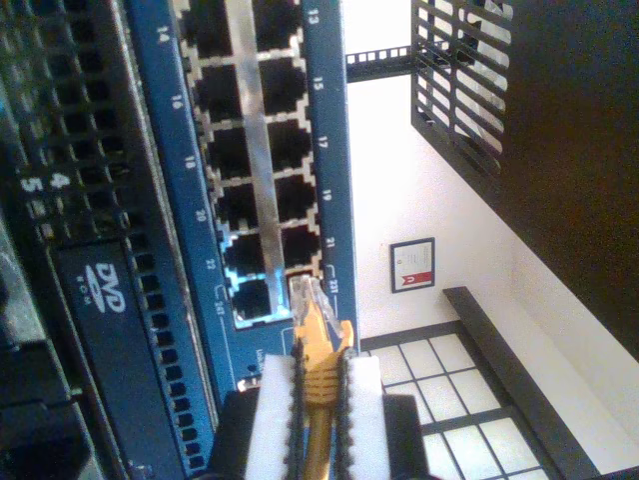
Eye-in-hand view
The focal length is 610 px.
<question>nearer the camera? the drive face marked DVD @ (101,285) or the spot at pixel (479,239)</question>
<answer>The drive face marked DVD @ (101,285).</answer>
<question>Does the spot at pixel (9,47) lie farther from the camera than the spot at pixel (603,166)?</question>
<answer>No.</answer>
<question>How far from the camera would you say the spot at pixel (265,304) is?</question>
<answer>Approx. 6.4 inches.</answer>
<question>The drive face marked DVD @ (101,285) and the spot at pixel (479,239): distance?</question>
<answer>Approx. 168.8 inches.</answer>
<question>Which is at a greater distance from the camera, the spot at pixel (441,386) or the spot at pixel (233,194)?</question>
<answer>The spot at pixel (441,386).</answer>
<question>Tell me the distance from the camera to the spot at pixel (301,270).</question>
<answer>Approx. 6.2 inches.</answer>
